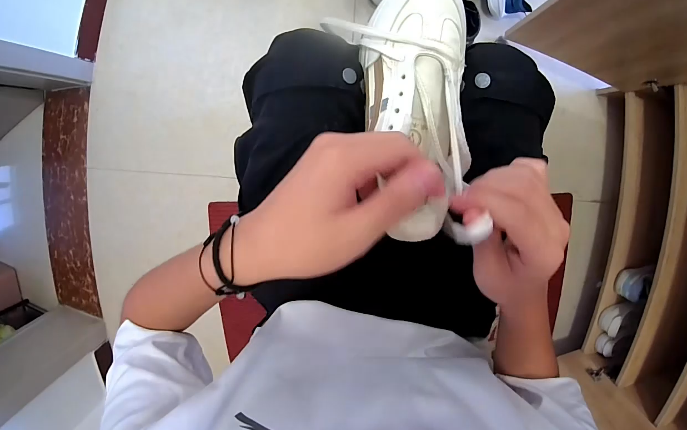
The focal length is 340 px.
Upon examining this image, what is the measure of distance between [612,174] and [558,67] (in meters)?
0.351

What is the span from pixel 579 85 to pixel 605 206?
0.361m

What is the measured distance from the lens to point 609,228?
803mm

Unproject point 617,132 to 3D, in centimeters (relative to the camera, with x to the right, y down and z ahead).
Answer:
(81.2, -22.1, 75.1)

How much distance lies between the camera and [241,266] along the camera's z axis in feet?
0.678

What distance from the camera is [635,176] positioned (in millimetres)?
622

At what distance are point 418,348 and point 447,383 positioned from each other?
9.3 cm

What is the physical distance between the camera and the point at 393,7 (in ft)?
0.847

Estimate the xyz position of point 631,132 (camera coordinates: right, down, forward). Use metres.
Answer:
(0.721, -0.186, 0.611)

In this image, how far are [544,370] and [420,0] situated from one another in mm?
406

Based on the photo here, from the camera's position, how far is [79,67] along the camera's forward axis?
2.417 ft

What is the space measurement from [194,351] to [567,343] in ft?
3.599

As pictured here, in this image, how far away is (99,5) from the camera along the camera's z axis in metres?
0.709

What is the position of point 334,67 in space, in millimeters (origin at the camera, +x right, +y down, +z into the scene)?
(-8, -125, 274)

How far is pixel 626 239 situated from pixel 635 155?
215 millimetres

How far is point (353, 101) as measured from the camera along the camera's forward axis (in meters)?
0.291

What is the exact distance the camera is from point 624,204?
650 millimetres

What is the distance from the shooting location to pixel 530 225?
0.185 metres
